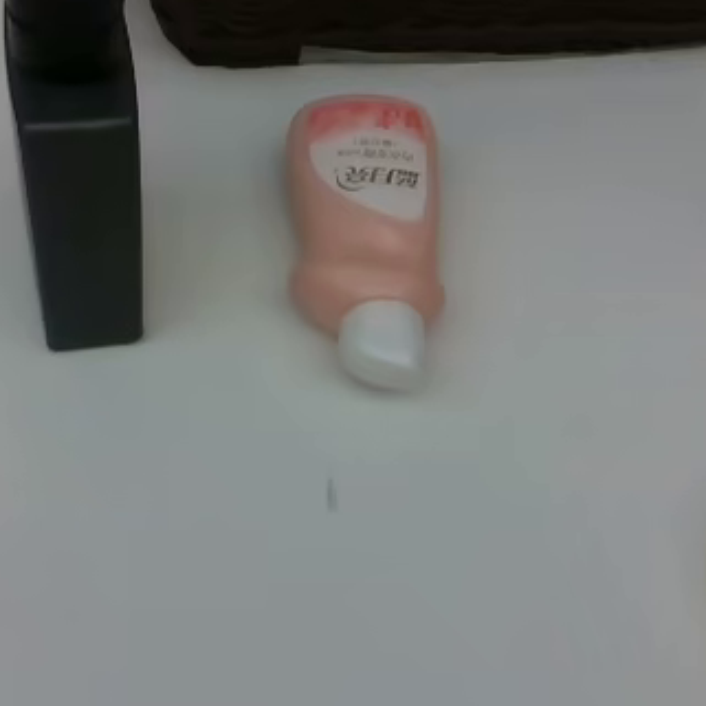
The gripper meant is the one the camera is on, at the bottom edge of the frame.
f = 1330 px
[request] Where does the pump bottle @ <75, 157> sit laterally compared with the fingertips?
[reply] left: 5.9 cm
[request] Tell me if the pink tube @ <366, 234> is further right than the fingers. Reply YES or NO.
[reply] YES
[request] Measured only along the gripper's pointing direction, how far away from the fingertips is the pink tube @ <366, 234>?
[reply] 32.4 cm
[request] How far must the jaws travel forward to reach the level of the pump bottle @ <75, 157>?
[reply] 26.6 cm
